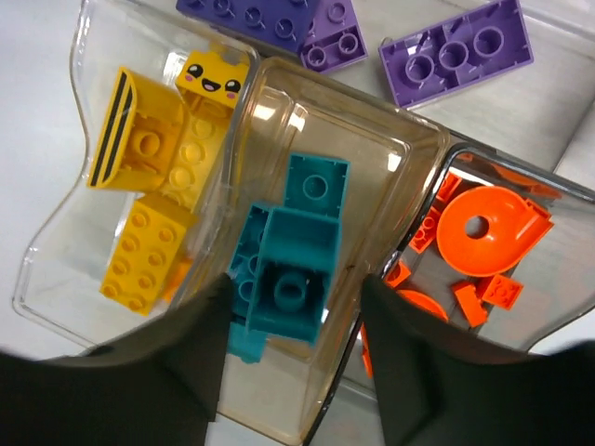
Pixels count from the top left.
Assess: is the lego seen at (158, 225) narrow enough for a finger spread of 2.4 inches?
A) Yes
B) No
A
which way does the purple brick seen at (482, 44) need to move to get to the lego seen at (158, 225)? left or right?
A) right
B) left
B
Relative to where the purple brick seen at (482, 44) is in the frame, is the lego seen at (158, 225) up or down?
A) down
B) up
A
